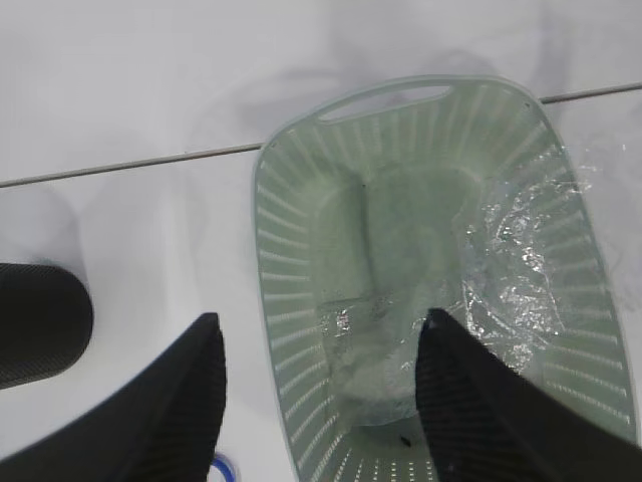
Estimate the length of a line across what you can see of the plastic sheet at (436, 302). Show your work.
True span ≈ 14.3 cm
Endpoints: (324, 335), (555, 269)
Span in the image = √((555 - 324)² + (335 - 269)²) = 240 px
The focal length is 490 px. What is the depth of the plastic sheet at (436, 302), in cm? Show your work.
Distance from the camera = focal length × true span / span in the image = 490 × 14.3 / 240 = 29.2 cm
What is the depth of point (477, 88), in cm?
25.1
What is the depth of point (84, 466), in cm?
6.2
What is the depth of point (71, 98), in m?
0.372
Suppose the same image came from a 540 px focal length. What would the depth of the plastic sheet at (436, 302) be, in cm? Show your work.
Distance from the camera = focal length × true span / span in the image = 540 × 14.3 / 240 = 32.2 cm
